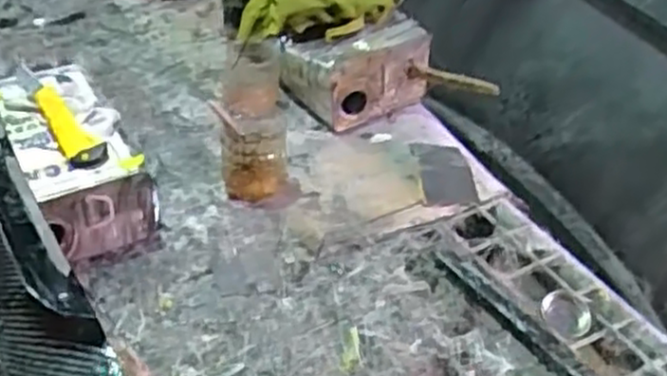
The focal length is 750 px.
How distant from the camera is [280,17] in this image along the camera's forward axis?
107.3cm

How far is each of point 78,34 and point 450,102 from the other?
1092 mm

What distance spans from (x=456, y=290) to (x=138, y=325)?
1.118 ft

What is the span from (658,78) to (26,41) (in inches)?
49.38

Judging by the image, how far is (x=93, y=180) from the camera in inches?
30.40

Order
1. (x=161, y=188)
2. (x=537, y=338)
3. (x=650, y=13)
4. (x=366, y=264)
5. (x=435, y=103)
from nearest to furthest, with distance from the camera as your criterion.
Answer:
(x=537, y=338) → (x=366, y=264) → (x=161, y=188) → (x=650, y=13) → (x=435, y=103)

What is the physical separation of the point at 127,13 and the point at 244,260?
2.239 feet

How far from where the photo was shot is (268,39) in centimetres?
109.4

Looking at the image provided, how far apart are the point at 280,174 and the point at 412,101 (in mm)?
264

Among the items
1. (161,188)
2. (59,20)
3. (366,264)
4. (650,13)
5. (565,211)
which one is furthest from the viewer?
(565,211)

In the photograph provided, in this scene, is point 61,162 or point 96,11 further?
point 96,11

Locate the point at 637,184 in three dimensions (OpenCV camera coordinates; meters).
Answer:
(0.648, -0.005, 1.660)

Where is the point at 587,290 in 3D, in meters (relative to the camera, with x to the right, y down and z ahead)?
(0.272, 0.110, 0.823)

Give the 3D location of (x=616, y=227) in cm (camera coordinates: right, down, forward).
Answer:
(61.9, 8.8, 169.4)

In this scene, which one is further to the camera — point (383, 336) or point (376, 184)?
point (376, 184)

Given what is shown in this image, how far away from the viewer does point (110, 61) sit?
1.20 metres

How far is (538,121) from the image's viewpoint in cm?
185.6

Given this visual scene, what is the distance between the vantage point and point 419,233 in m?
0.90

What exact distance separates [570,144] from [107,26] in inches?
42.87

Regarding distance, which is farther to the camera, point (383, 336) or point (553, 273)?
point (553, 273)

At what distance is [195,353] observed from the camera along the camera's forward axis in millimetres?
721

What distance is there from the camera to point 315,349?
739 millimetres

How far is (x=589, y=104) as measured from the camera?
5.774 feet
